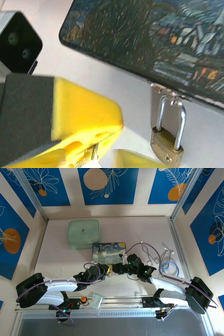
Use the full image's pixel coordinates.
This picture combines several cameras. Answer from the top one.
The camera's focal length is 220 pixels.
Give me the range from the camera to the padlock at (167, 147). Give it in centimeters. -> 18.4 centimeters
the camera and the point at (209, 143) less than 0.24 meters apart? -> Yep
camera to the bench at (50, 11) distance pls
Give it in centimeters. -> 40.2 centimeters
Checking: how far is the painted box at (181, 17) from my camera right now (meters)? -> 0.138 meters
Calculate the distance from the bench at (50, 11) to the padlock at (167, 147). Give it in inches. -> 12.9 inches
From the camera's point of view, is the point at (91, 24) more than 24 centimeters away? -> Nope
